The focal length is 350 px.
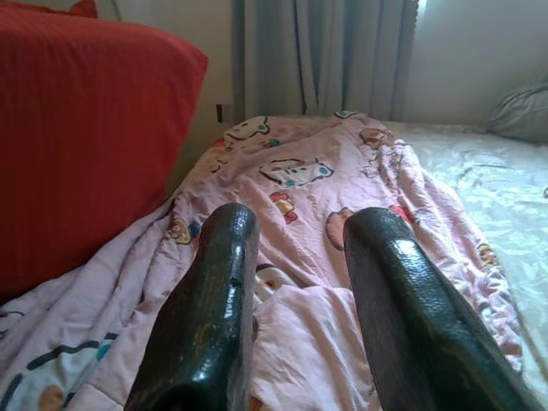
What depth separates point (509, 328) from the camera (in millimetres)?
508

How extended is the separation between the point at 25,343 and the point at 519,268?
0.805m

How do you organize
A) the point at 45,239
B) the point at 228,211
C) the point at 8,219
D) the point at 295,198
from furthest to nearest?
1. the point at 295,198
2. the point at 45,239
3. the point at 8,219
4. the point at 228,211

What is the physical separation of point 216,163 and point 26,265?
1.859 ft

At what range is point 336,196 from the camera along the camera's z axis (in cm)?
84.6

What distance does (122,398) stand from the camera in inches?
15.88

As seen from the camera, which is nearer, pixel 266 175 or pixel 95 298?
pixel 95 298

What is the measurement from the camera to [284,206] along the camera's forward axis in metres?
0.801

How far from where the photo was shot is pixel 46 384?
388 mm

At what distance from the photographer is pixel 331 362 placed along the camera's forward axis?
0.409m

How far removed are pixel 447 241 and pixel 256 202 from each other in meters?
0.412

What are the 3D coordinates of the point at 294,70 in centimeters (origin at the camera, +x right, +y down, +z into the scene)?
(7.7, -53.9, 137.0)

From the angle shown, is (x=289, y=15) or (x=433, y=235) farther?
(x=289, y=15)

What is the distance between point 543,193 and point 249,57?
1.058 metres

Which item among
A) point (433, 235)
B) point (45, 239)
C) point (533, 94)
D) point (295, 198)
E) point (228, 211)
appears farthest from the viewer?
point (533, 94)

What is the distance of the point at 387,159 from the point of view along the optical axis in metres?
0.989

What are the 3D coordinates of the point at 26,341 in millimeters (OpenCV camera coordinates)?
(-302, 165, 418)

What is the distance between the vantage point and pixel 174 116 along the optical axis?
647 mm

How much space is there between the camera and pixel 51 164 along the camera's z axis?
0.422 m

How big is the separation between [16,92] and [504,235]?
88.0 cm

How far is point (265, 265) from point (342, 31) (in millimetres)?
1032

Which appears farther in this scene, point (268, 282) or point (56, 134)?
point (268, 282)

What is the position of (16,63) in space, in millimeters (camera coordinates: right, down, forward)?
(-255, -141, 339)
